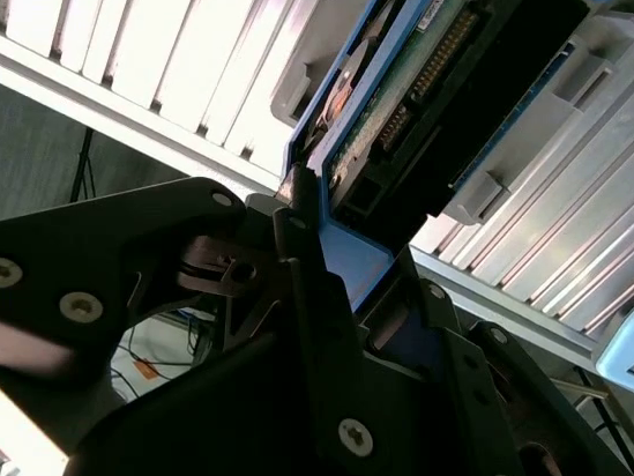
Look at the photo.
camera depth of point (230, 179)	0.394 metres
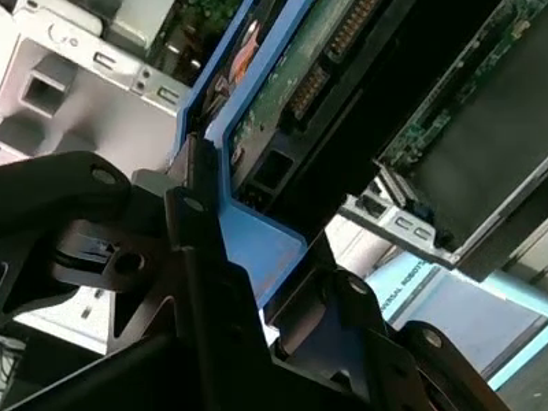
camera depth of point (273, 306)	0.144 metres
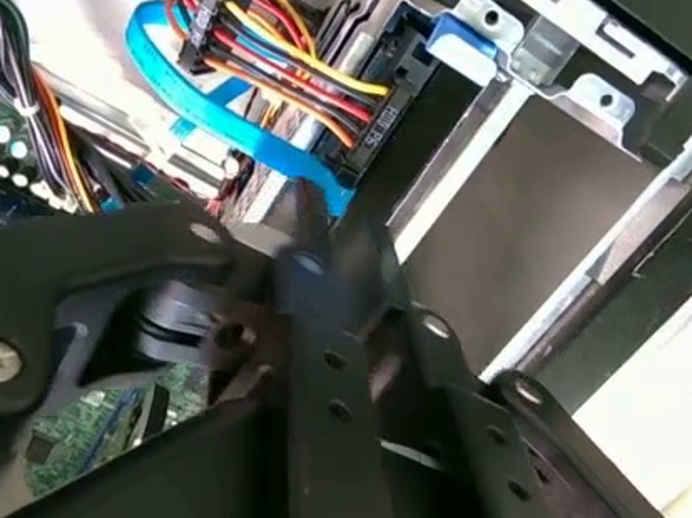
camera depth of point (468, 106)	0.170 metres
